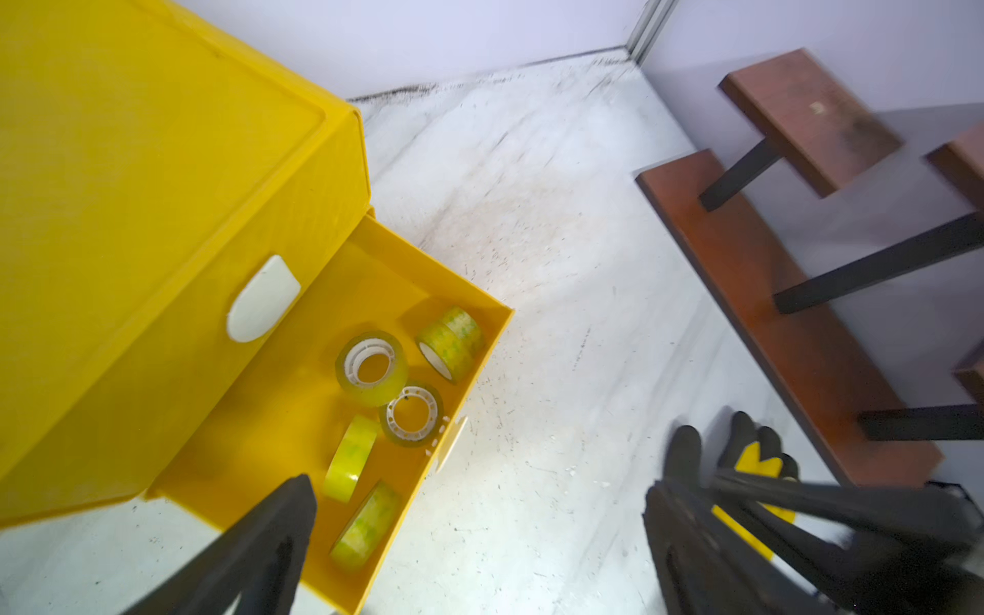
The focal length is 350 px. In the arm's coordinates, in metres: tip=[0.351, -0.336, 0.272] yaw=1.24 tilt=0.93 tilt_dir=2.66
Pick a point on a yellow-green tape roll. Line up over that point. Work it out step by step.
Yellow-green tape roll: at (370, 524)
Going straight down, the gripper lands at: (431, 484)
Offset right in the picture ≈ -0.040 m
Offset up in the picture ≈ -0.018 m
Picture right, in the arm's axes = (cos(yaw), sin(yaw)) = (cos(1.24), sin(1.24)) = (0.325, 0.946)
Picture up, in the arm's axes = (-sin(yaw), cos(yaw)) = (-0.946, 0.325)
Move = offset right × picture right + offset up × picture up = -0.040 × (0.325, 0.946) + (-0.018) × (-0.946, 0.325) = (0.004, -0.044) m
Goal = tip + move = (0.351, -0.336) + (0.004, -0.044) = (0.355, -0.380) m
Distance to move = √(0.004² + (-0.044)²) = 0.044 m
Lined up to begin with (within 0.02 m)? 0.044 ≥ 0.02, so no
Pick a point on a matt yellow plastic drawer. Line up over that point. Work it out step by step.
Matt yellow plastic drawer: at (182, 163)
Going straight down, the gripper lands at: (431, 484)
Offset right in the picture ≈ -0.122 m
Offset up in the picture ≈ 0.114 m
Picture right, in the arm's axes = (cos(yaw), sin(yaw)) = (cos(1.24), sin(1.24)) = (0.325, 0.946)
Picture up, in the arm's axes = (-sin(yaw), cos(yaw)) = (-0.946, 0.325)
Move = offset right × picture right + offset up × picture up = -0.122 × (0.325, 0.946) + 0.114 × (-0.946, 0.325) = (-0.147, -0.078) m
Goal = tip + move = (0.351, -0.336) + (-0.147, -0.078) = (0.204, -0.414) m
Distance to move = √((-0.147)² + (-0.078)²) = 0.166 m
Lined up to begin with (within 0.02 m)? 0.166 ≥ 0.02, so no
